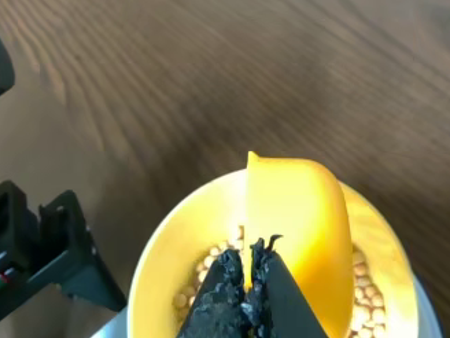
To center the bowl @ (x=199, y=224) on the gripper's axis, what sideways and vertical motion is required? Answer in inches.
left 0.7 inches and down 2.4 inches

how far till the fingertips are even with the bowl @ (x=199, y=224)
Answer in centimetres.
11.0 centimetres

